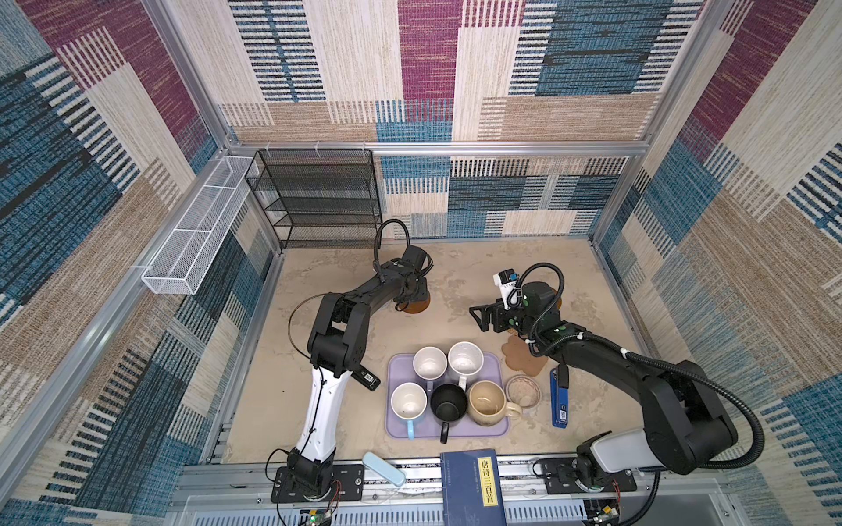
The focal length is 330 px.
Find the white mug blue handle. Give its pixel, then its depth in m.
(408, 400), 0.849 m
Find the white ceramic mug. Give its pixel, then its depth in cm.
(466, 358), 91.3 cm
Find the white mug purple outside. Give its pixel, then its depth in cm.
(429, 363), 89.6 cm
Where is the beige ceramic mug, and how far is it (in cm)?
(487, 404), 84.8 cm
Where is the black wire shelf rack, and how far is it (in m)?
(310, 199), 1.121 m
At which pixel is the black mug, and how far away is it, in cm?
(448, 402), 84.2 cm
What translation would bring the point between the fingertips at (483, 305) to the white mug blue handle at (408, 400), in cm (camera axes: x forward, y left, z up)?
-4.5, 19.8, -23.9
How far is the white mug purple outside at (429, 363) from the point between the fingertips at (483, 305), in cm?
21.1
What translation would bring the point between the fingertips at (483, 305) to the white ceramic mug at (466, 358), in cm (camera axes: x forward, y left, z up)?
1.9, 4.4, -14.6
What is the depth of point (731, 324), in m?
0.720
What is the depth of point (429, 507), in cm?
72.1
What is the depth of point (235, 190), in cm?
82.2
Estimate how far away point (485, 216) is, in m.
1.191
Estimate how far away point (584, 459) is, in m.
0.667
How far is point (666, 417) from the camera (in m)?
0.438
